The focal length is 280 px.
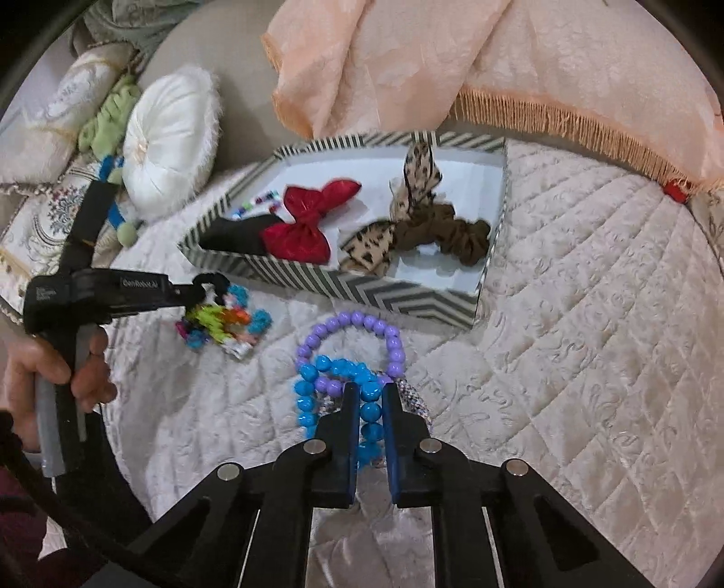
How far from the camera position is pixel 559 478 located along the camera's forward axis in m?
0.100

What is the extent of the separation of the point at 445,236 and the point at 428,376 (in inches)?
3.73

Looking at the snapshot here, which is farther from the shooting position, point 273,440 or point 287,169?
point 287,169

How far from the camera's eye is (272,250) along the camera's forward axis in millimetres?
236

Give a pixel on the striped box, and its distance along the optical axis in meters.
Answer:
(362, 292), 0.178 meters

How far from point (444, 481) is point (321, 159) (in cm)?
41.4

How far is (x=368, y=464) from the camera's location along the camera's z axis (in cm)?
13.2

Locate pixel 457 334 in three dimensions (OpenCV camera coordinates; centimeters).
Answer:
(5.7, 0.8, 16.4)

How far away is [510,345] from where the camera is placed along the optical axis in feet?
0.495

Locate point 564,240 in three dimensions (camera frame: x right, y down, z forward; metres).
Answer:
(0.166, -0.067, 0.182)

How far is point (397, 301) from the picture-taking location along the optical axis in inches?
6.68

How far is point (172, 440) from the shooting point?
6.61 inches

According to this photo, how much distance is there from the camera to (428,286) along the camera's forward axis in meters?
0.144

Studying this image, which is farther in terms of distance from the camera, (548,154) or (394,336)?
(548,154)

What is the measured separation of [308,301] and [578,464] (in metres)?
0.212

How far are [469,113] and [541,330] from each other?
327 mm

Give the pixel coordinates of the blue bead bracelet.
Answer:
(337,385)

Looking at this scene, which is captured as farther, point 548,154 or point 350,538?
point 548,154

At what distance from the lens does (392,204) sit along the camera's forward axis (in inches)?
9.13
